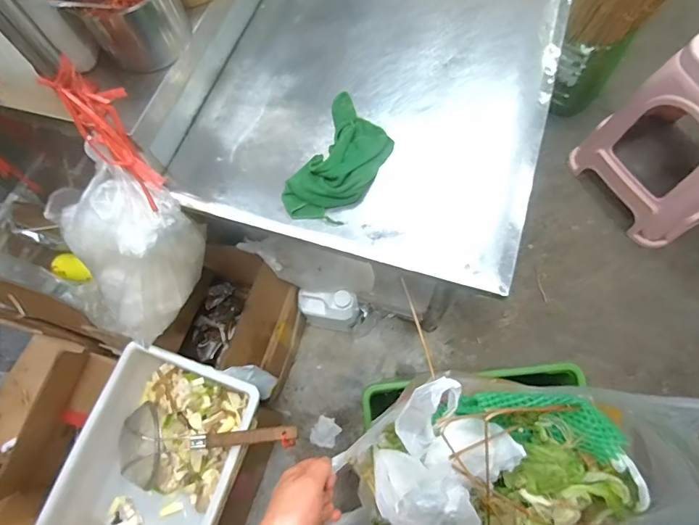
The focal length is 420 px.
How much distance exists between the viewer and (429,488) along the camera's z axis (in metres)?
0.446

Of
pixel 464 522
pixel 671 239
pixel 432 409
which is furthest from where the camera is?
pixel 671 239

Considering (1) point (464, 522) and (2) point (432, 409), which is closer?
(1) point (464, 522)

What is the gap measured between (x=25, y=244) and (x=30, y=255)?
0.035 meters

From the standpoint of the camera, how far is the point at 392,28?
82.9 centimetres

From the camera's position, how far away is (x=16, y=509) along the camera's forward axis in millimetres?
838

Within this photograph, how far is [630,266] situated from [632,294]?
0.290ft

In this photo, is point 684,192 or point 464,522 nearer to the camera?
point 464,522

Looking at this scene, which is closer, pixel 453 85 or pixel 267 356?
pixel 453 85

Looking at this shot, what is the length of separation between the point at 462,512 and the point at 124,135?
0.652 meters

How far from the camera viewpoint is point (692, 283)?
4.129 feet

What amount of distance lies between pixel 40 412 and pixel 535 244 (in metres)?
1.415

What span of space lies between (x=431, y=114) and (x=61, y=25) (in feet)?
1.880

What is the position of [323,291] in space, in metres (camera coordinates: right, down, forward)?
(-0.065, 0.073, 1.071)

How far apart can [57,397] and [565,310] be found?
1.323m

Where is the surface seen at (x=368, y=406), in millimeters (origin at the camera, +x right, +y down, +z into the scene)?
(34, 253, 742)

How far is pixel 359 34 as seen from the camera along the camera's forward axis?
0.819 meters

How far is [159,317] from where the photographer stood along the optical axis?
30.60 inches

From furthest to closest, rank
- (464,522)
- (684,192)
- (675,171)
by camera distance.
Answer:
(675,171), (684,192), (464,522)

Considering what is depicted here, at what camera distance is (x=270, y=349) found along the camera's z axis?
3.436ft

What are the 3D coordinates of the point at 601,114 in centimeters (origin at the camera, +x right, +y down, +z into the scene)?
(87.2, -51.1, 146.2)

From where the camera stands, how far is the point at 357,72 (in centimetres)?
78.6

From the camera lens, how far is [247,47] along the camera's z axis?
2.741 ft
